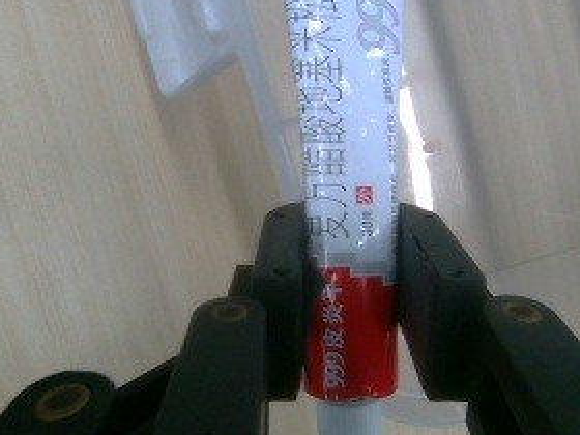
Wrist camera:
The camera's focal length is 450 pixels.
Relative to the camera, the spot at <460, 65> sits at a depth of 22 centimeters.
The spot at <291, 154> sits 23 centimeters from the camera.
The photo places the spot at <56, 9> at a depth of 22 centimeters.
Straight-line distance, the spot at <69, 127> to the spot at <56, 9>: 6 centimeters.
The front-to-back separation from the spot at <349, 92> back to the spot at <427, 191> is 15 centimeters.
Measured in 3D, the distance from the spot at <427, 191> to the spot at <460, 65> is 7 centimeters.
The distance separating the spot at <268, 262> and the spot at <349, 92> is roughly 3 centimeters.
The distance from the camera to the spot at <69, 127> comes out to 23 centimeters.
